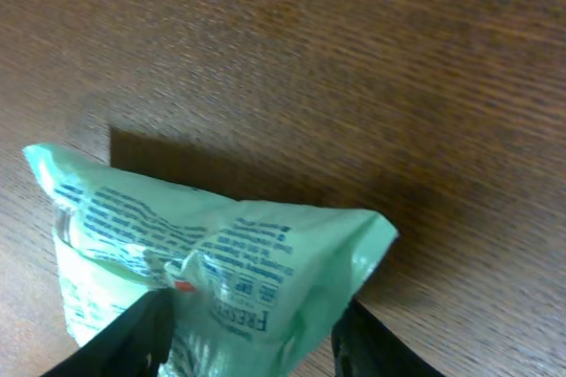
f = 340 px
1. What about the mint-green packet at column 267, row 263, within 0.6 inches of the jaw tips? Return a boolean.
False
